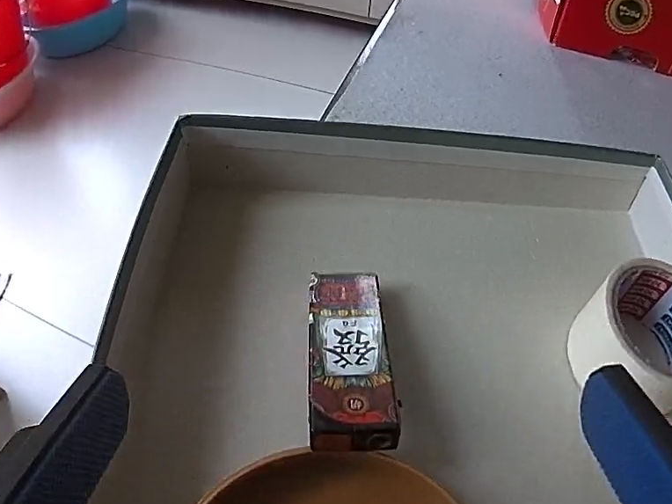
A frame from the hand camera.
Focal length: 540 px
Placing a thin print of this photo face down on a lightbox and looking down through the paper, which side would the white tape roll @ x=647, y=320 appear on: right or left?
Left
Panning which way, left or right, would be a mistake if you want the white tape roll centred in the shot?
Left
